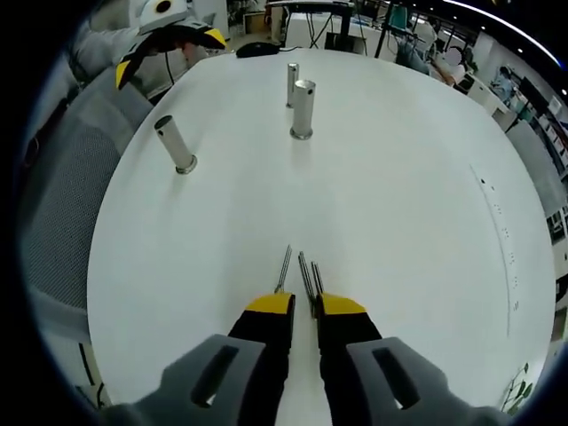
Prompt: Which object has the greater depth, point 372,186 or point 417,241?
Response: Point 372,186

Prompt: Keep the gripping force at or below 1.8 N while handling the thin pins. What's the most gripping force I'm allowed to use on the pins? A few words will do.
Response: 1.8 N at most

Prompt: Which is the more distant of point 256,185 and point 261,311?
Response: Point 256,185

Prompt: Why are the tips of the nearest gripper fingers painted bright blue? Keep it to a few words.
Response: They're yellow, not blue.

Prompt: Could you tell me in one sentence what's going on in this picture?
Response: A black-and-yellow gripper is over a white table with thin metal pins near its tips and three silver metal posts farther back, in a cluttered indoor workspace.

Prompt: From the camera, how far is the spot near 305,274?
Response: 136 millimeters

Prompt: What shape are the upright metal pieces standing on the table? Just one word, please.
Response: Cylindrical

